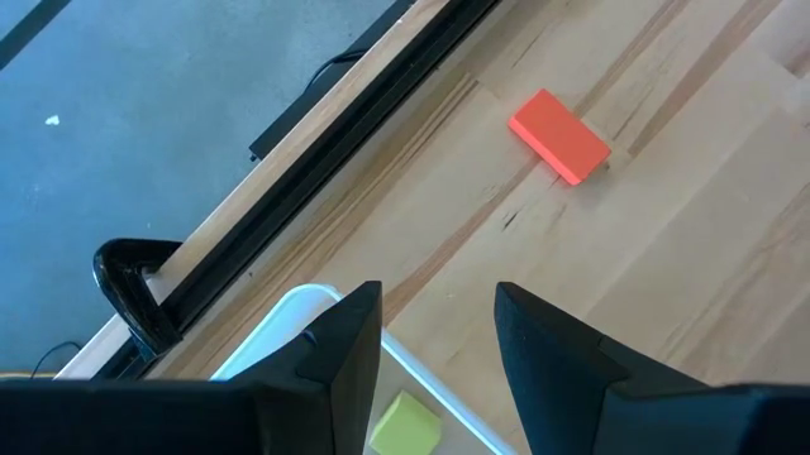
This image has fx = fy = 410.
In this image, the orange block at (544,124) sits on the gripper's right.
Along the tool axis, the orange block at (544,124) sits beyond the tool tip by 17.4 cm.
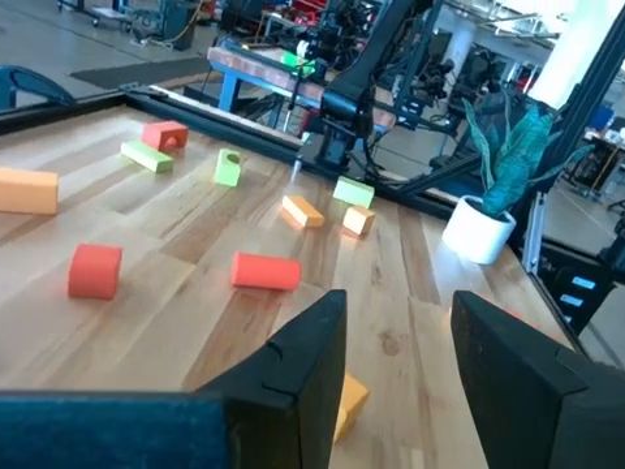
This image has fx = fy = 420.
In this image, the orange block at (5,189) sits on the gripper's left.
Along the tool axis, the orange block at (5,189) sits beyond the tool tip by 25.6 cm.
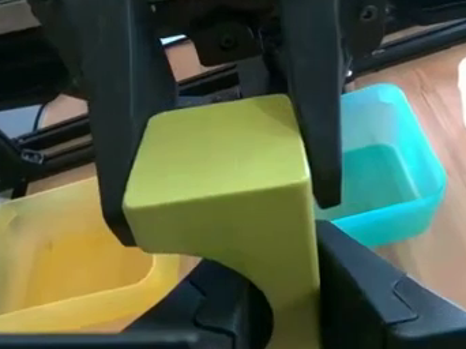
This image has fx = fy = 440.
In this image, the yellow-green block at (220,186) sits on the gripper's left.
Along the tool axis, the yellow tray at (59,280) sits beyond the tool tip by 28.6 cm.
